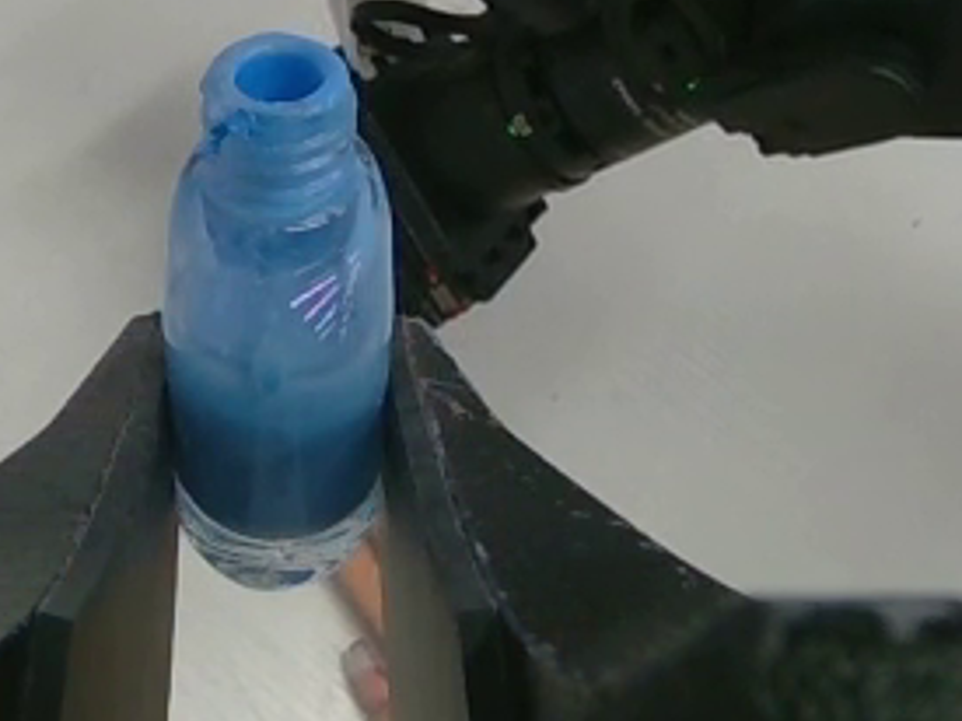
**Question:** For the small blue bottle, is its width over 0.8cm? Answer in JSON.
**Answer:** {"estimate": true}

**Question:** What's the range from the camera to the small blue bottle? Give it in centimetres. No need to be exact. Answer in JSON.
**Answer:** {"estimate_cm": 11}

